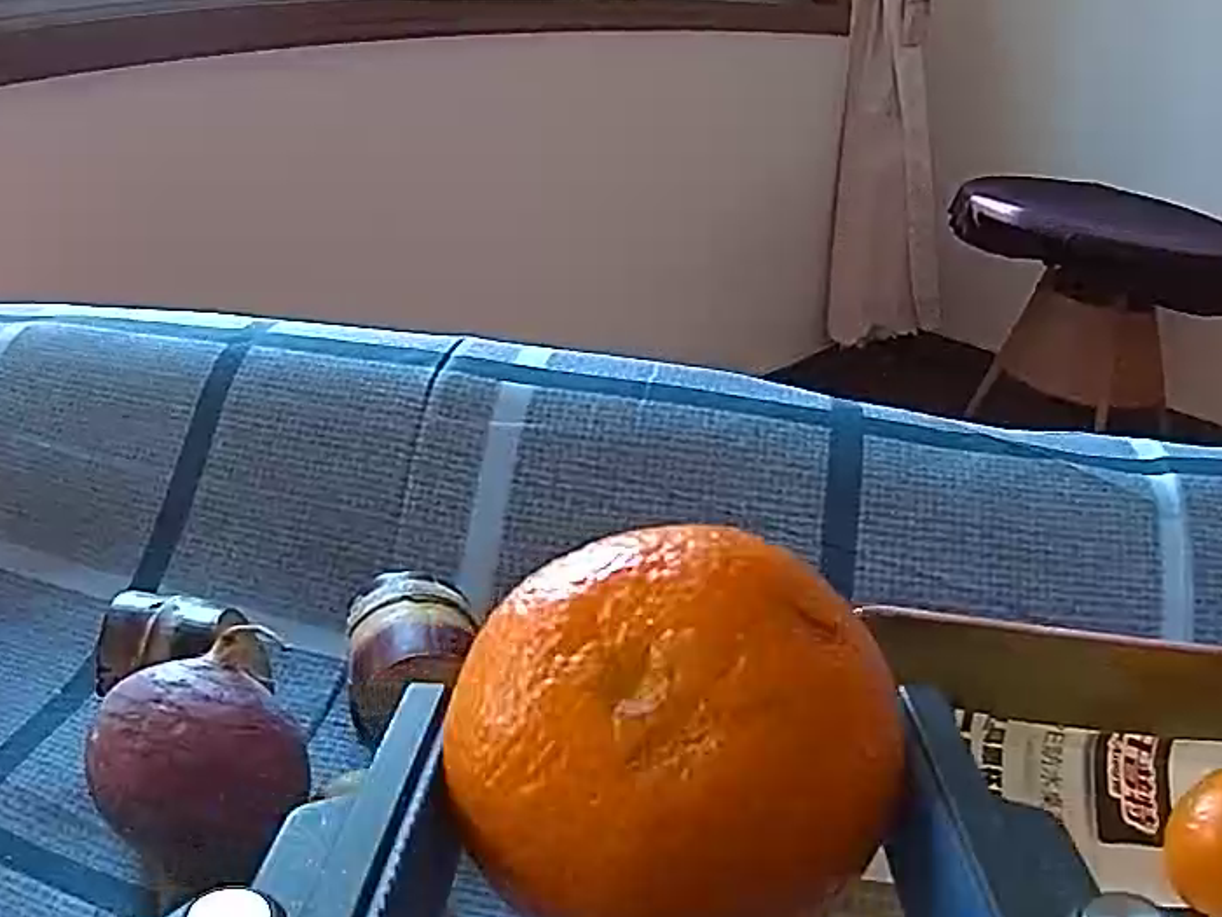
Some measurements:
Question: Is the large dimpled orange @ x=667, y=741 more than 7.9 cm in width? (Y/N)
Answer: N.

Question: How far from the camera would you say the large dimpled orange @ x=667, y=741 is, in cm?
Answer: Roughly 9.2 cm.

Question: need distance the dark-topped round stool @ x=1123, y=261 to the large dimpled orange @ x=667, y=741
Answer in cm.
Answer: Roughly 187.5 cm.

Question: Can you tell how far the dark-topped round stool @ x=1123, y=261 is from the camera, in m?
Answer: Roughly 1.750 m.

